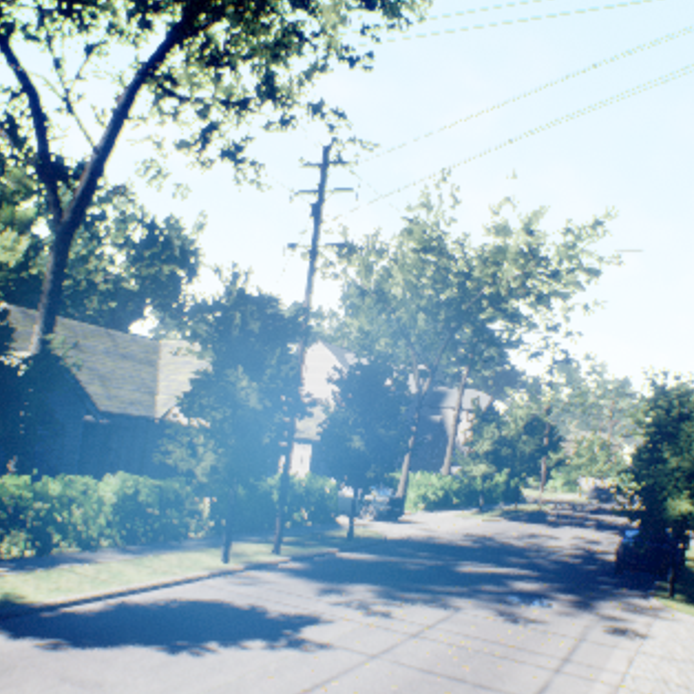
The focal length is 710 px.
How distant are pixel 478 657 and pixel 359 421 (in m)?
12.3

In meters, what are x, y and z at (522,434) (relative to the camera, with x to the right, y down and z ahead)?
(11.75, 5.89, 46.74)

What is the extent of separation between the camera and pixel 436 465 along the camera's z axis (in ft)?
247

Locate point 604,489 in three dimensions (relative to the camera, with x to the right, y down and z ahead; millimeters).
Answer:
(25870, 14388, 70067)

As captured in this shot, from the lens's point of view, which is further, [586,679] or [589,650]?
[589,650]

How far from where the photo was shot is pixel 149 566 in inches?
644

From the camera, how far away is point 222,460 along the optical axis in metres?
17.3

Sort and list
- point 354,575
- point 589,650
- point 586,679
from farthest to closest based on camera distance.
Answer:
point 354,575
point 589,650
point 586,679

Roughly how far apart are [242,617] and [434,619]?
13.6 feet

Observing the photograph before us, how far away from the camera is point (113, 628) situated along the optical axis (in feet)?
38.8

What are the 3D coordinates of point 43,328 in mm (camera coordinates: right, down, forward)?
(-8384, -485, 19762)

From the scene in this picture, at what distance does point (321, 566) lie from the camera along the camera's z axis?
63.5 feet

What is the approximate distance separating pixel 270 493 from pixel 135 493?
6.31m

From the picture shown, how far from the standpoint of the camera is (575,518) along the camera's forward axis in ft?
152

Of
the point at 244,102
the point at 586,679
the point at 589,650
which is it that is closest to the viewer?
the point at 586,679

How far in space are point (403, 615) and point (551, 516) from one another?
3387 cm

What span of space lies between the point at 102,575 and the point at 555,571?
1478 centimetres

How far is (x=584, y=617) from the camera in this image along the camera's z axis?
650 inches

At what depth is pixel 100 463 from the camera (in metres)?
31.0

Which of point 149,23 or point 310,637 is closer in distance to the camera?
point 310,637

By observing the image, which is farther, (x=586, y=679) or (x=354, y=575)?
(x=354, y=575)

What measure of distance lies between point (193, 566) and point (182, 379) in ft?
67.2

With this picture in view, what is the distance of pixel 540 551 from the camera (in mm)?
27590
